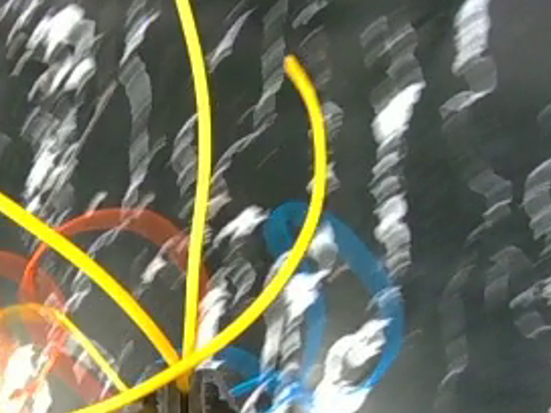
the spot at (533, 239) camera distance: 16.9 inches
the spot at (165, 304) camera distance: 16.6 inches
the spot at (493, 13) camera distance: 17.7 inches
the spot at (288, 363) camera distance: 16.4 inches
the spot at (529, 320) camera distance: 16.7 inches
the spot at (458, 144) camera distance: 17.2 inches
